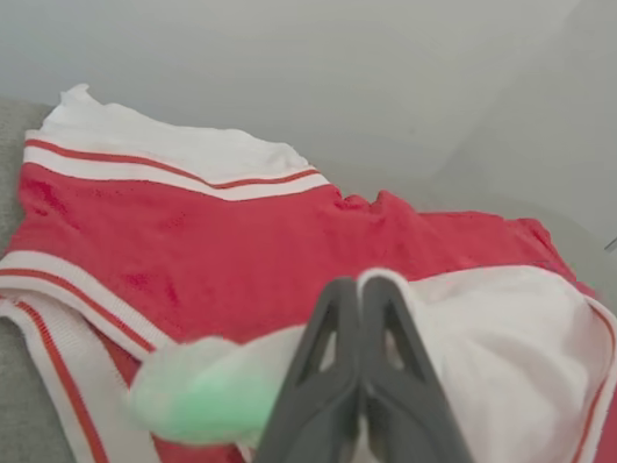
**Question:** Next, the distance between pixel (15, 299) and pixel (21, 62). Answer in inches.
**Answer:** 12.6in.

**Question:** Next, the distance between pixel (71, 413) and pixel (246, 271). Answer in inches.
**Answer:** 3.9in.

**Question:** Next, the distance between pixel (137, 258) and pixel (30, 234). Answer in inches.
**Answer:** 1.5in.

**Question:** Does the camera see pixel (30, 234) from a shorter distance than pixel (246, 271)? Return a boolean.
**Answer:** True

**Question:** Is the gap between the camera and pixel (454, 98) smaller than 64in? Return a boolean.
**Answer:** True

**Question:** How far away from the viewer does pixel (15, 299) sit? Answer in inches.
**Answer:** 7.5in.

